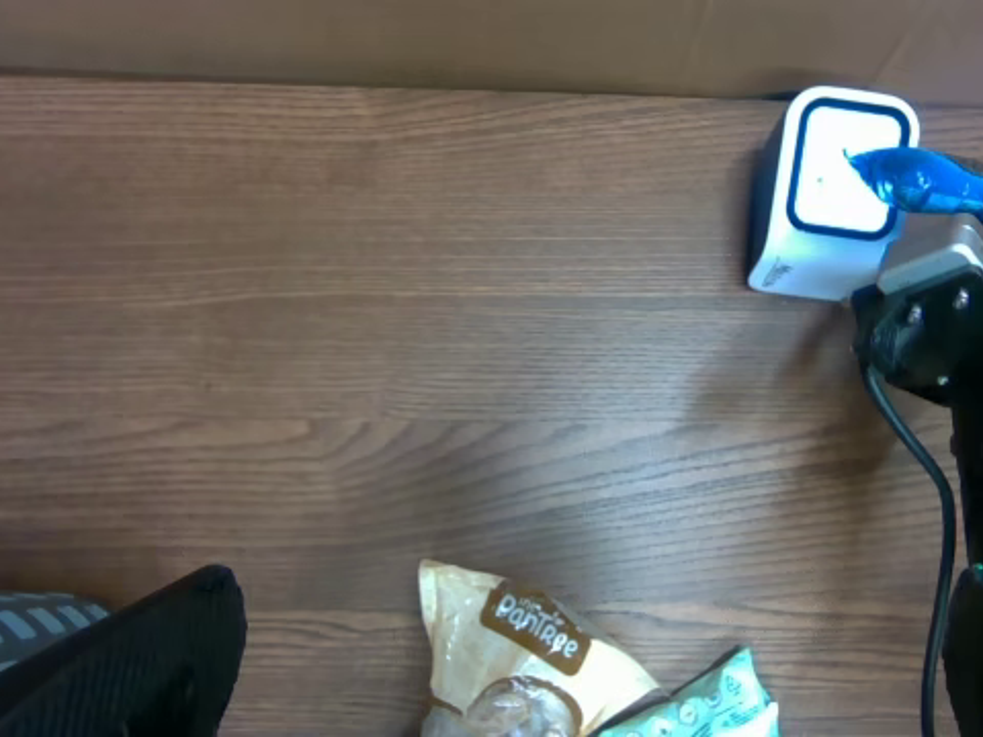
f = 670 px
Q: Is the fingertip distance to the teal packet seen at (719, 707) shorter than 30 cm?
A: No.
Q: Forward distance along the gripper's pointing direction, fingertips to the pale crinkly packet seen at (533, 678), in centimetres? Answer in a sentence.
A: The forward offset of the pale crinkly packet seen at (533, 678) from the gripper's fingertips along the tool axis is 19.3 cm.
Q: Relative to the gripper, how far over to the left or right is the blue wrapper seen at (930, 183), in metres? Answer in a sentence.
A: Lining my fingers up with the blue wrapper seen at (930, 183) takes a sideways move of 0.173 m right.
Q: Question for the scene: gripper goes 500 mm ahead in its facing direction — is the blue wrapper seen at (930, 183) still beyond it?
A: No.
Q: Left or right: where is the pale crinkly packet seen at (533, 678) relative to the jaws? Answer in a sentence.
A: To bring the tool in line with the pale crinkly packet seen at (533, 678), nudge it left.
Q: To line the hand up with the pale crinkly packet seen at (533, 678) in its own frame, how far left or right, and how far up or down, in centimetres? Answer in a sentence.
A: The alignment correction needed for the pale crinkly packet seen at (533, 678) in gripper coordinates is 3.0 cm left and 25.4 cm down.
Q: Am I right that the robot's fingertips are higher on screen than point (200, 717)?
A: Yes.
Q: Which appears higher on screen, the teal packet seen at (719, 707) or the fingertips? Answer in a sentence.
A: In the photo, the fingertips appear higher than the teal packet seen at (719, 707).
